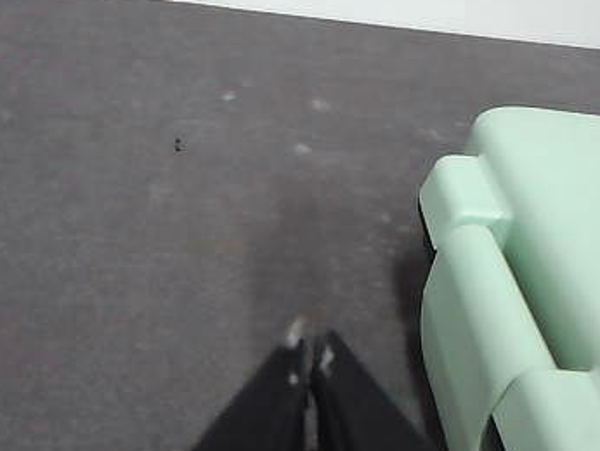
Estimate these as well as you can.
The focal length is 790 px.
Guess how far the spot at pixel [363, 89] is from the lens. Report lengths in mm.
Depth: 577mm.
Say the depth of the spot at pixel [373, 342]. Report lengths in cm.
34.0cm.
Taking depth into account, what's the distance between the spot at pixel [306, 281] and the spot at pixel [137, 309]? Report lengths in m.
That's roughly 0.079m.
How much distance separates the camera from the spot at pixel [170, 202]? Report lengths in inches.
It's roughly 16.2in from the lens.
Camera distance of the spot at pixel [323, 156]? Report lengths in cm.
Roughly 47.9cm from the viewpoint.
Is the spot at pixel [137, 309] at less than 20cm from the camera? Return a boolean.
False
